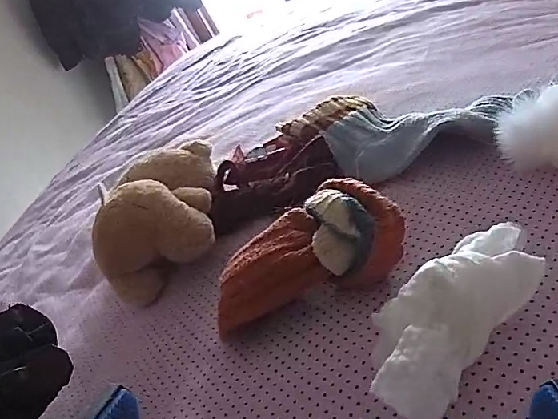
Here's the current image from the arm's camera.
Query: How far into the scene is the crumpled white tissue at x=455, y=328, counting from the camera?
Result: 0.148 meters
